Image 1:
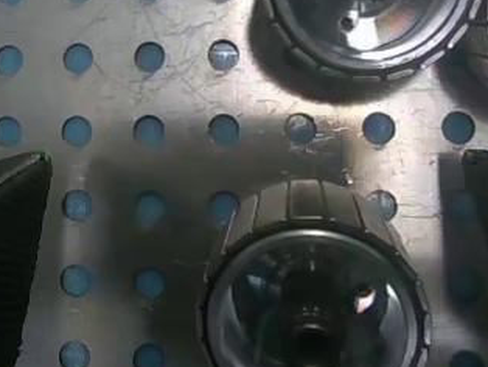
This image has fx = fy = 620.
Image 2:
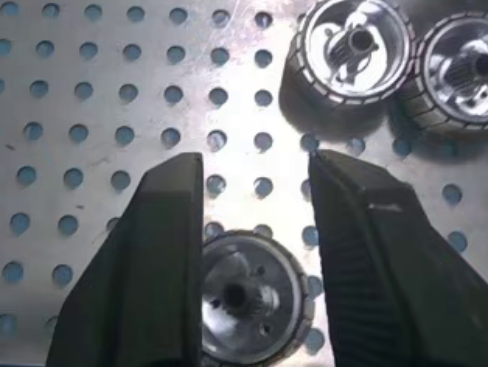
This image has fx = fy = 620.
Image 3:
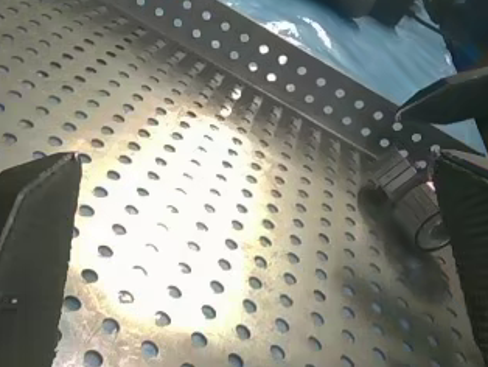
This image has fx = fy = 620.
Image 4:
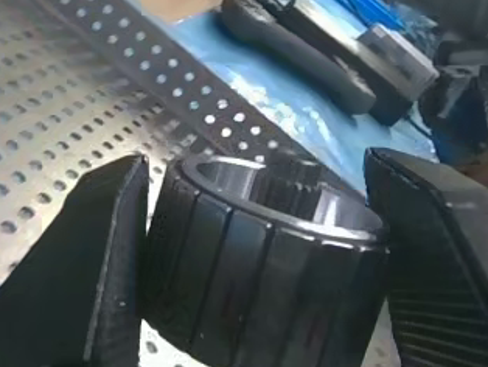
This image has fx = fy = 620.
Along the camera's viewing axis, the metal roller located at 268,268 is 8.1 centimeters out.
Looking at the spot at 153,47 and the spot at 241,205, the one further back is the spot at 153,47.
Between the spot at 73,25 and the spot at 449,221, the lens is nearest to the spot at 449,221.
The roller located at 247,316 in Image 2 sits 17.0 centimeters from the camera.
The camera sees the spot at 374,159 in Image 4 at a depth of 10.3 centimeters.
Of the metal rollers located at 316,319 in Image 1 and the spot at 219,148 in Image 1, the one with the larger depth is the spot at 219,148 in Image 1.
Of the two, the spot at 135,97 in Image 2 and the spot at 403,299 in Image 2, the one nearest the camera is the spot at 403,299 in Image 2.
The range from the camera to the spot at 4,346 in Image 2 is 17.5 centimeters.
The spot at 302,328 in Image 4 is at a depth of 8.4 centimeters.
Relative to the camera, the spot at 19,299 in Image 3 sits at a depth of 7.3 centimeters.
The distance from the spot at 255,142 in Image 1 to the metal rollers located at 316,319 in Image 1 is 3.9 centimeters.
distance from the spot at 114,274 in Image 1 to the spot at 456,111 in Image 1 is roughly 7.2 centimeters
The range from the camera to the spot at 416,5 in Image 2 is 21.7 centimeters.
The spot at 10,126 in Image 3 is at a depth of 24.2 centimeters.
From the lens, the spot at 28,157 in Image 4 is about 26.5 centimeters away.
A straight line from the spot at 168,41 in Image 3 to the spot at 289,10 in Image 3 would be 22.6 centimeters long.
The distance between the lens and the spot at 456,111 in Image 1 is 11.7 centimeters.
